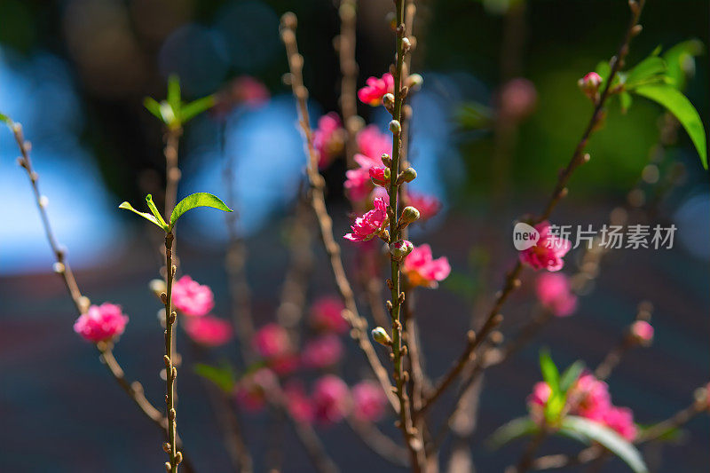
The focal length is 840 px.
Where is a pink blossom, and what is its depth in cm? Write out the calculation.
Position in the image: (328, 138)
Opposite edges: (322, 168), (332, 112)
Size in pixels = √((332 - 322)² + (168 - 112)²) = 57 px
Real size ≈ 3.8 cm
Distance = focal length · real size / size in pixels = 840 · 3.8 / 57 = 56.0 cm
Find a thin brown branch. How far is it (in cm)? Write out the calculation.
Position in the image: (321, 208)
Opposite edges: (281, 19), (396, 410)
Size in pixels = √((396 - 281)² + (410 - 19)²) = 408 px
Real size ≈ 25.1 cm
Distance = focal length · real size / size in pixels = 840 · 25.1 / 408 = 51.7 cm
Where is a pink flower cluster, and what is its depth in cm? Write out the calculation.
Position in the image: (587, 405)
Opposite edges: (532, 390), (633, 417)
Size in pixels = √((633 - 532)² + (417 - 390)²) = 105 px
Real size ≈ 7.0 cm
Distance = focal length · real size / size in pixels = 840 · 7.0 / 105 = 56.0 cm
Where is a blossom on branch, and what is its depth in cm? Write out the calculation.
Position in the image: (101, 323)
Opposite edges: (74, 330), (127, 316)
Size in pixels = √((127 - 74)² + (330 - 316)²) = 55 px
Real size ≈ 3.1 cm
Distance = focal length · real size / size in pixels = 840 · 3.1 / 55 = 47.3 cm
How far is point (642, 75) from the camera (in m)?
0.437
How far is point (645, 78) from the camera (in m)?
0.436
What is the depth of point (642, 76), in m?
0.437
